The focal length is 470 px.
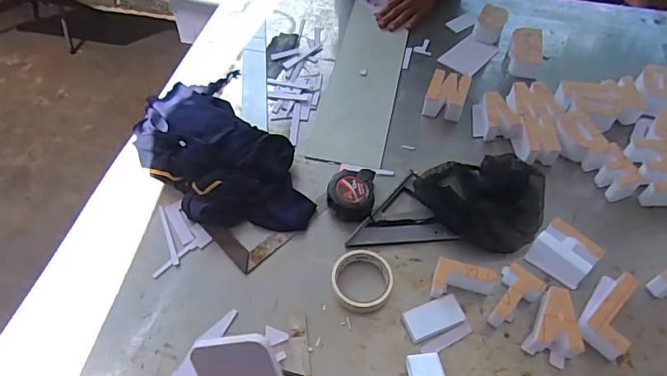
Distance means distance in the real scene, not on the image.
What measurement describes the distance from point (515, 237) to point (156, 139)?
0.629m

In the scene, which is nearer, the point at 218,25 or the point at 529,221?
the point at 529,221

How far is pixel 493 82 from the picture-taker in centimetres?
101.1

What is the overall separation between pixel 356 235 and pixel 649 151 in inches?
20.92

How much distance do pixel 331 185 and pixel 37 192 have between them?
1.493m

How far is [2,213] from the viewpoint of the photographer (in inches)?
67.63

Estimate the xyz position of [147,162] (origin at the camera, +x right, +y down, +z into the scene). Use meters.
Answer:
(-0.327, -0.044, 0.821)

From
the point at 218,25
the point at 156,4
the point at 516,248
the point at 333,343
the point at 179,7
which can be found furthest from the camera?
the point at 156,4

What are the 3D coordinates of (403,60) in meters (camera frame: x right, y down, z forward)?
(0.152, -0.278, 1.018)

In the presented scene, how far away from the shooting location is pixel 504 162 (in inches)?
32.40

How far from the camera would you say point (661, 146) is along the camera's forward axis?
2.639ft

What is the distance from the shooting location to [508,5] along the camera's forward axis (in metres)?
1.156

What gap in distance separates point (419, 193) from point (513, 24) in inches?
23.31

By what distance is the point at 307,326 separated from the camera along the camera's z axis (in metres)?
0.675

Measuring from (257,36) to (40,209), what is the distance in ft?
3.849

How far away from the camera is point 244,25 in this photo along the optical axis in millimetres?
1096

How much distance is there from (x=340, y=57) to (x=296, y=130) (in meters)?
0.226

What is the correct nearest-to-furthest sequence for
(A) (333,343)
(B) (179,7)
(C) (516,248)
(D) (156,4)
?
(A) (333,343) < (C) (516,248) < (B) (179,7) < (D) (156,4)

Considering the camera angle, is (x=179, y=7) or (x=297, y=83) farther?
(x=179, y=7)

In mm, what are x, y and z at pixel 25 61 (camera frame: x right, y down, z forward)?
(-1487, -610, 2248)

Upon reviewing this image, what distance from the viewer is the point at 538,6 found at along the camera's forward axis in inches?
44.59

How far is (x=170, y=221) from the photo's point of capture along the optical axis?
0.781 meters

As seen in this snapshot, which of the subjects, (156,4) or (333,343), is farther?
(156,4)
